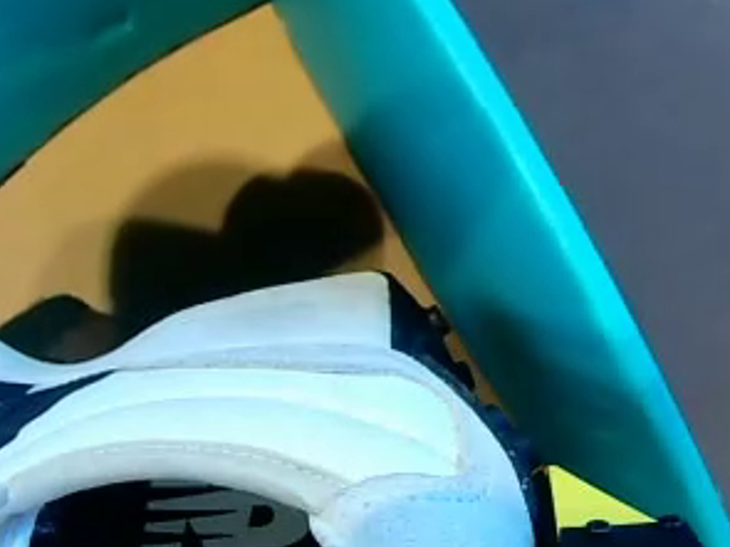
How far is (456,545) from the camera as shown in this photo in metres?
0.067

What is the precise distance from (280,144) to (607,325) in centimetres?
17.2

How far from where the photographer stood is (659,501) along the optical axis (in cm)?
13.4

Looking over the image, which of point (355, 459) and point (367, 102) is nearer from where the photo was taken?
point (355, 459)

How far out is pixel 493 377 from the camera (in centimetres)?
23.3

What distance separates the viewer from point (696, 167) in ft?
0.884

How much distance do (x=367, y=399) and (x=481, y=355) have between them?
0.157m

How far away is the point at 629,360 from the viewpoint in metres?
0.113

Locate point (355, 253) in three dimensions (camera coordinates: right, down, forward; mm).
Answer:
(-5, -9, 239)

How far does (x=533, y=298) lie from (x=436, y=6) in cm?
8.3

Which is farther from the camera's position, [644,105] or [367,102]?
[644,105]

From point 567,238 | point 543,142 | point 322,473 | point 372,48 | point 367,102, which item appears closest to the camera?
point 322,473

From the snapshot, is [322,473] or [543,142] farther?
[543,142]

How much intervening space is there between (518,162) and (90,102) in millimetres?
211

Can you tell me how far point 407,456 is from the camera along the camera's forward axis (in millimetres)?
77

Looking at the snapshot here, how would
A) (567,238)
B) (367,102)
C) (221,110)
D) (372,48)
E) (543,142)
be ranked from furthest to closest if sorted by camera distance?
1. (543,142)
2. (221,110)
3. (367,102)
4. (372,48)
5. (567,238)

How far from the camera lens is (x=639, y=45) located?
0.266 m

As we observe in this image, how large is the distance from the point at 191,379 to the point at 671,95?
310 millimetres

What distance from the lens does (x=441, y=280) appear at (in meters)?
0.219

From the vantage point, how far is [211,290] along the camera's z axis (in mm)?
231

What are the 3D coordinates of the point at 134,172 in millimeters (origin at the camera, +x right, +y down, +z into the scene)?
(-111, -46, 226)

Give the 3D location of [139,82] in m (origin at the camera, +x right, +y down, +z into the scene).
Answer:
(-0.115, -0.089, 0.226)

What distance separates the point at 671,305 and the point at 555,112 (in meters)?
0.133
